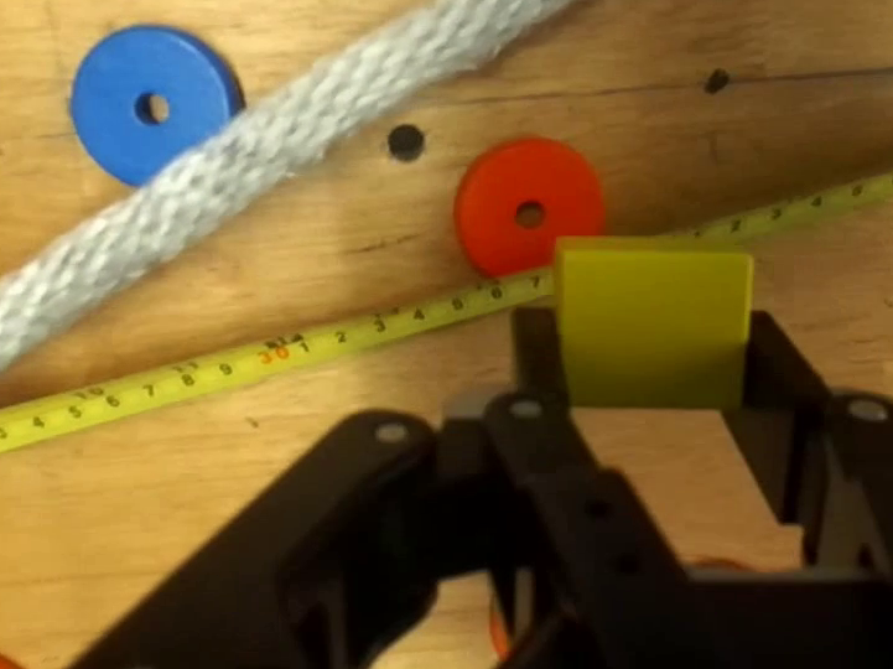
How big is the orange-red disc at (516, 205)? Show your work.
Real size ≈ 3.5 cm
Edge pixels: (456, 221), (599, 185)
Size in the image = √((599 - 456)² + (221 - 185)²) = 147 px
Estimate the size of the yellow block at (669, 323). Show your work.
Real size ≈ 3.2 cm
Edge pixels: (557, 323), (748, 323)
Size in the image = 748 - 557 = 191 px
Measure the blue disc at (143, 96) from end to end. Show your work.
Real size ≈ 3.7 cm
Edge pixels: (80, 142), (211, 49)
Size in the image = √((211 - 80)² + (142 - 49)²) = 161 px
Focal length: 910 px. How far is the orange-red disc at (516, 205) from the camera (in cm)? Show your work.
Depth = focal length × real size / size in the image = 910 × 3.5 / 147 = 21.7 cm
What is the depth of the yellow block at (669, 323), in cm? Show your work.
Depth = focal length × real size / size in the image = 910 × 3.2 / 191 = 15.2 cm
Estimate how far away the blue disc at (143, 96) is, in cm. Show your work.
Depth = focal length × real size / size in the image = 910 × 3.7 / 161 = 20.9 cm
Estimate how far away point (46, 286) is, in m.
0.21
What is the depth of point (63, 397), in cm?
22.2
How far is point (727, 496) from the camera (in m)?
0.25
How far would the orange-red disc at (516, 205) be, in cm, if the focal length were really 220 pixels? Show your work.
Depth = focal length × real size / size in the image = 220 × 3.5 / 147 = 5.2 cm
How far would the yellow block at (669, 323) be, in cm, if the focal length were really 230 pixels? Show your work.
Depth = focal length × real size / size in the image = 230 × 3.2 / 191 = 3.9 cm
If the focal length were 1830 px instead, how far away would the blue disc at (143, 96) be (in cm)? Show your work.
Depth = focal length × real size / size in the image = 1830 × 3.7 / 161 = 42.1 cm
